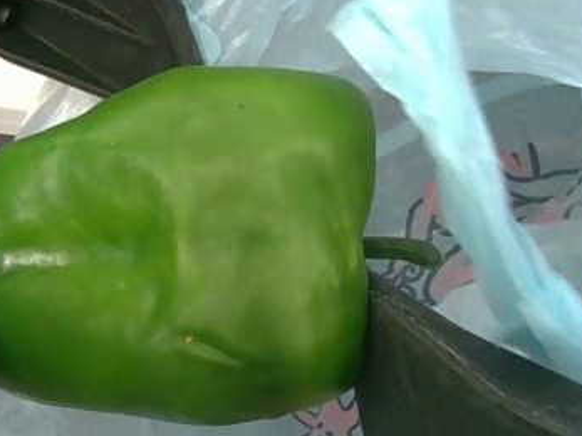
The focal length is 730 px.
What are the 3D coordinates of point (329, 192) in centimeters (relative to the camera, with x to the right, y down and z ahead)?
(0.6, -0.5, 13.0)

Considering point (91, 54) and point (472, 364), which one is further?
point (91, 54)

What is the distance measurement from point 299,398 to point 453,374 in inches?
1.45

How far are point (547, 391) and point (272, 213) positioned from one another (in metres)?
0.051

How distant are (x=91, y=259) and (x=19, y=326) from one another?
0.061 ft

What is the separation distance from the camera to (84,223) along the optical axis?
0.125 meters

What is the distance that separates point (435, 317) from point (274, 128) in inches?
1.62

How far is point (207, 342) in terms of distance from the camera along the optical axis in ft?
0.398

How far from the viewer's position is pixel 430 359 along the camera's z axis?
10.5 cm

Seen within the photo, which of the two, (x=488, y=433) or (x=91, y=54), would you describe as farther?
(x=91, y=54)

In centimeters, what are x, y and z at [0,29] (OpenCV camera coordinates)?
(-8.7, -5.7, 20.6)

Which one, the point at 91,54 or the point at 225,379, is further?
the point at 91,54

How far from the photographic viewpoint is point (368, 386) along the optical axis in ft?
0.432

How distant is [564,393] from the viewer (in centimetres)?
9.2

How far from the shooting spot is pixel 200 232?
122mm

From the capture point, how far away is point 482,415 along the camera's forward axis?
89 millimetres

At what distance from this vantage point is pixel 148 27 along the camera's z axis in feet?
0.663
